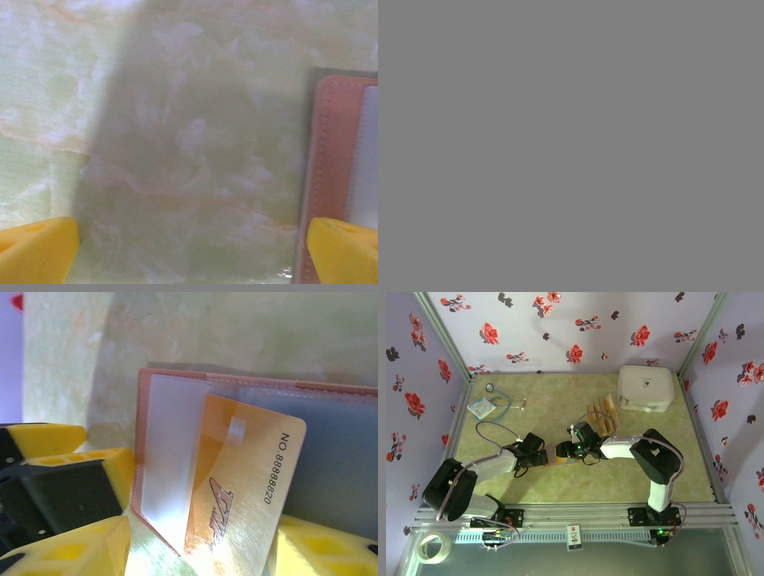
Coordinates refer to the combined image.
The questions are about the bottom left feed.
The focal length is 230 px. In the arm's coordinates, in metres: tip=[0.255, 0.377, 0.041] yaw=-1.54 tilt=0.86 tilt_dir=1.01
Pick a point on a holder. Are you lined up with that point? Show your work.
Holder: at (171, 469)
Spot straight below the gripper: (207, 519)
Gap right in the image ~ -0.028 m
Gap up in the image ~ 0.018 m
Image right, in the arm's axes = (cos(yaw), sin(yaw)) = (cos(-1.54), sin(-1.54)) = (0.031, -1.000)
Image up, in the arm's axes = (-sin(yaw), cos(yaw)) = (1.000, 0.031)
Move = gap right * image right + gap up * image up = -0.028 * (0.031, -1.000) + 0.018 * (1.000, 0.031) = (0.017, 0.029) m
New position = tip + move = (0.255, 0.377) + (0.017, 0.029) = (0.272, 0.406) m
Length of the move = sqrt(0.017**2 + 0.029**2) = 0.034 m
Lined up (within 0.02 m)? 0.034 >= 0.02, so no
